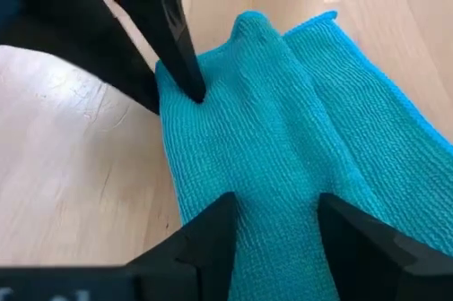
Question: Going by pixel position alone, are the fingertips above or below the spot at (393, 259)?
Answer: Above

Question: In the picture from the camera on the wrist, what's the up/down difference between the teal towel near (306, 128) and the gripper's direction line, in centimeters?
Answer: Up 2.6 cm

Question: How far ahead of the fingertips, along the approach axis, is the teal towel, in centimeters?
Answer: Approximately 2.1 cm

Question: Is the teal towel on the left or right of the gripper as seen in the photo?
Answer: Right

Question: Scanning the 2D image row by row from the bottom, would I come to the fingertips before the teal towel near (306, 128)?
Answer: Yes

